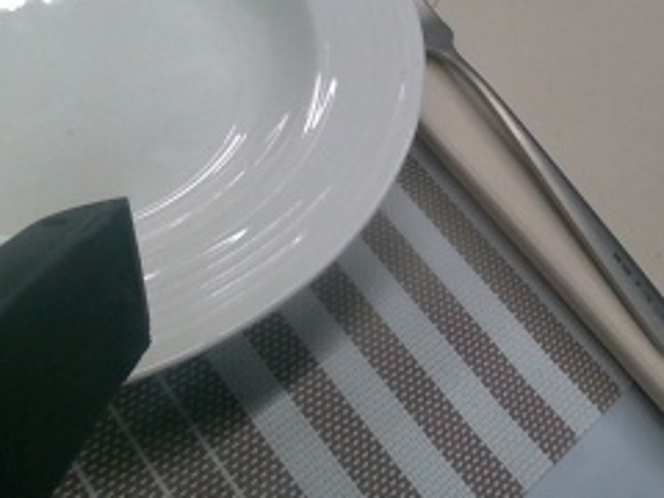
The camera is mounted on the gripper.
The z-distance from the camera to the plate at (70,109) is 184 millimeters.
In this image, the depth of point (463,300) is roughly 176 millimeters.
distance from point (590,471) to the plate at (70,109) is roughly 180 millimeters
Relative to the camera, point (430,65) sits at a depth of 217 millimeters.
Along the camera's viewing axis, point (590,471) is 156 millimeters out.
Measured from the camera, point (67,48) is 194 millimeters away.
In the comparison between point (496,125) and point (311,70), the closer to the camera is point (311,70).
